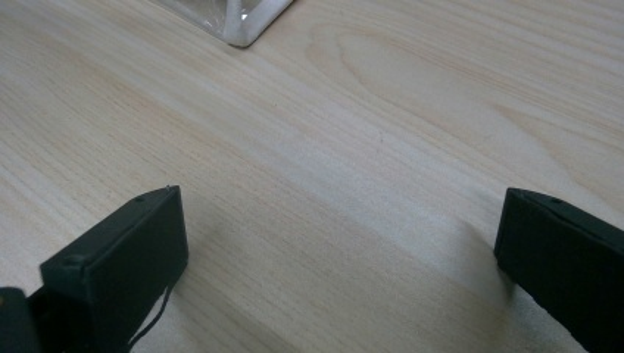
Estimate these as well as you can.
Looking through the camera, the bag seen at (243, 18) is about 14.0 cm away.
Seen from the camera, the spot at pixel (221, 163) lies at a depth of 11.2 cm.
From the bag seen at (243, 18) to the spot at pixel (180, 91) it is 4.4 cm.
